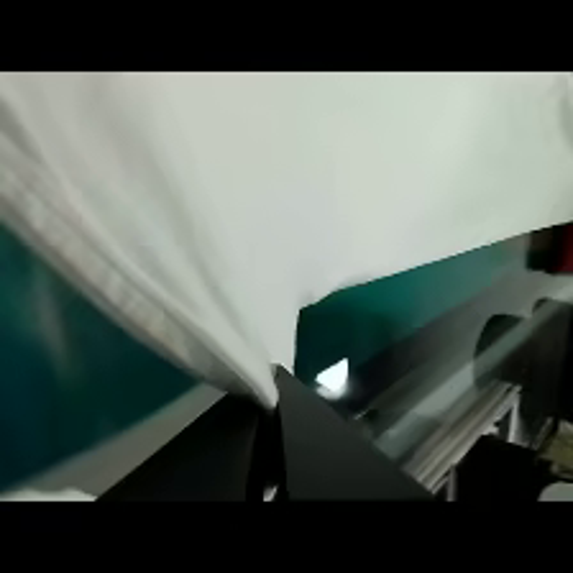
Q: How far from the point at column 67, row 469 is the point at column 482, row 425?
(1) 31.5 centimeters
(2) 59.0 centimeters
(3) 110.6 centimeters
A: 2
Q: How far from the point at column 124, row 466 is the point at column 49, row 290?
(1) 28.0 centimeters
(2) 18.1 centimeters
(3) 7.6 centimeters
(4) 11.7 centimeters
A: 4
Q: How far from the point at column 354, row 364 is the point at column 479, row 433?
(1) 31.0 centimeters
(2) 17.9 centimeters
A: 1
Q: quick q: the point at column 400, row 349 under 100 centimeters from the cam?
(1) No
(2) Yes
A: 2
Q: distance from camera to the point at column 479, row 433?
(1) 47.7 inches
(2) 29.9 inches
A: 2
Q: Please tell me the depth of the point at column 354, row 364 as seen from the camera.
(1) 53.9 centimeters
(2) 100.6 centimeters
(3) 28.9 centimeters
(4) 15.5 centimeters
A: 1
